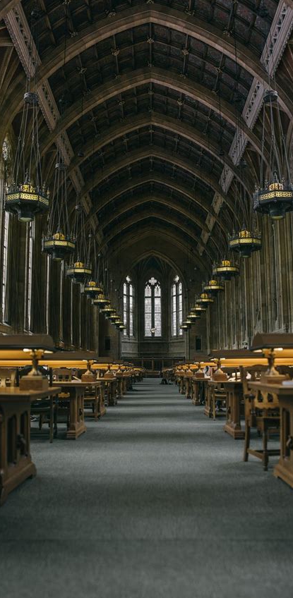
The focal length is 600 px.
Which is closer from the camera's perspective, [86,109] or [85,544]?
[85,544]

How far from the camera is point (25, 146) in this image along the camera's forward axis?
68.8 ft

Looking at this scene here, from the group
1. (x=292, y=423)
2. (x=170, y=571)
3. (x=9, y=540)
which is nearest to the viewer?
(x=170, y=571)

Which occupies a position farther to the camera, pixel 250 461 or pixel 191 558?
pixel 250 461

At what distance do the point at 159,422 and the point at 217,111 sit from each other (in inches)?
567

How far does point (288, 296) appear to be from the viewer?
20955 mm

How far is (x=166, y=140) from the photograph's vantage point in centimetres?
2986

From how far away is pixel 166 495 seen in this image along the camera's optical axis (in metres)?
5.14

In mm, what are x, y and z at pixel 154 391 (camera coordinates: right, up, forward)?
(391, -4240, 27599)

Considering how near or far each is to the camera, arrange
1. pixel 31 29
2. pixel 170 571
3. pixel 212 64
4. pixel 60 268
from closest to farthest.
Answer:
pixel 170 571 < pixel 31 29 < pixel 212 64 < pixel 60 268

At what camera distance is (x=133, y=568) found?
3270 mm

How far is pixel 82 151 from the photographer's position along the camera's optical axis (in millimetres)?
25547

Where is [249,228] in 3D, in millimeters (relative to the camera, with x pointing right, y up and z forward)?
(4793, 3301, 27628)

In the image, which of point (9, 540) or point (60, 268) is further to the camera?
point (60, 268)

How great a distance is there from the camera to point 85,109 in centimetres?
2193

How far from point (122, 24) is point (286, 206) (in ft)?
30.7

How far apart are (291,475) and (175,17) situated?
16.7 meters

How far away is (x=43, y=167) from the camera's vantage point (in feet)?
80.5

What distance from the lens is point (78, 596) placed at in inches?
114

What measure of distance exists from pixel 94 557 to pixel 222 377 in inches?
261

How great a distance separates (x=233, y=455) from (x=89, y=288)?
61.8ft

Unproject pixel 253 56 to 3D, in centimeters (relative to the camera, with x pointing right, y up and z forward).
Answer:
(325, 742, 1800)

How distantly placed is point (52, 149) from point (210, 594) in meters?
23.1
